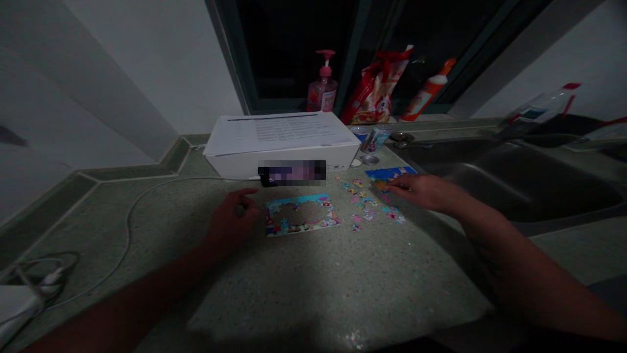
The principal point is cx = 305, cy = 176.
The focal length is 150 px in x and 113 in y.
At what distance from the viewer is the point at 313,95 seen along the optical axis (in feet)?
1.529

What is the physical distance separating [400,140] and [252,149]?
0.501m

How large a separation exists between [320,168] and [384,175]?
0.644 feet

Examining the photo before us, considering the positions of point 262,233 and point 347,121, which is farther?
point 347,121

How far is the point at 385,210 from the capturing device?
13.80 inches

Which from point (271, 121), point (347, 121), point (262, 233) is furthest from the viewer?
point (347, 121)

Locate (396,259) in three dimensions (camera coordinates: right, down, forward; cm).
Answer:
(16.4, 20.0, 27.4)

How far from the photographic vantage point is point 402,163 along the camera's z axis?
0.487 m

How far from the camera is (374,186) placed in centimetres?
40.6

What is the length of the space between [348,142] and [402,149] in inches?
11.92

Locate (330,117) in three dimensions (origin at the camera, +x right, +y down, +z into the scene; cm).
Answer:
(7.6, -23.2, 45.6)

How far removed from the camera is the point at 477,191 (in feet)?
2.212

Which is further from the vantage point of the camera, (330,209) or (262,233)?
(330,209)

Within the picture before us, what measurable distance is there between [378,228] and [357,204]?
0.074 m

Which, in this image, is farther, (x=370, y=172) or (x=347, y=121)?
(x=347, y=121)

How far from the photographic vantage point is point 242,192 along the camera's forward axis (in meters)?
0.294

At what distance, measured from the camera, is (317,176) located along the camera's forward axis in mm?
399

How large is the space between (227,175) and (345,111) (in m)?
0.528

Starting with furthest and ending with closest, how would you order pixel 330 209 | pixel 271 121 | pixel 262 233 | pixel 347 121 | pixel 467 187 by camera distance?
pixel 467 187
pixel 347 121
pixel 271 121
pixel 330 209
pixel 262 233

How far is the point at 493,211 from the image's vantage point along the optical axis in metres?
0.216

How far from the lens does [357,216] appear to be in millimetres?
337

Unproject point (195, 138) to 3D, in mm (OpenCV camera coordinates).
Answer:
(-379, -171, 521)

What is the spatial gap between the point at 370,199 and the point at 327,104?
415mm
